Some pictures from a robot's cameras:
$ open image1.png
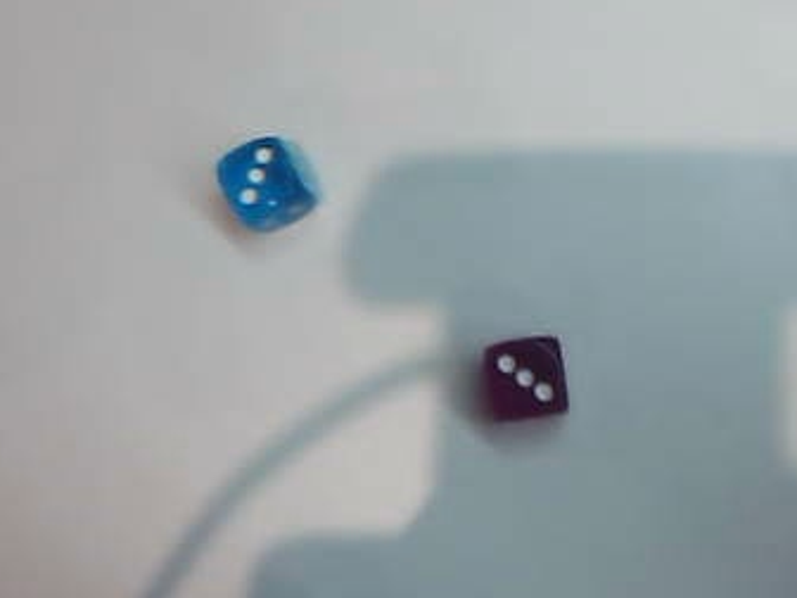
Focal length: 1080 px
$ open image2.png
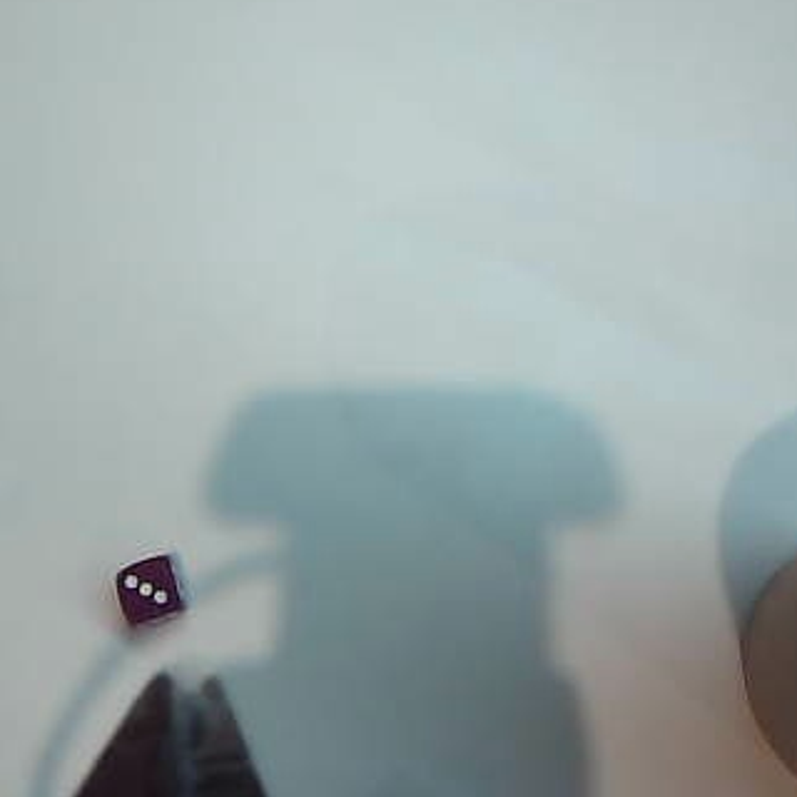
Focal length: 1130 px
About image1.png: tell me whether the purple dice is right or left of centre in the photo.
Right.
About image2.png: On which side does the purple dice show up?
Left.
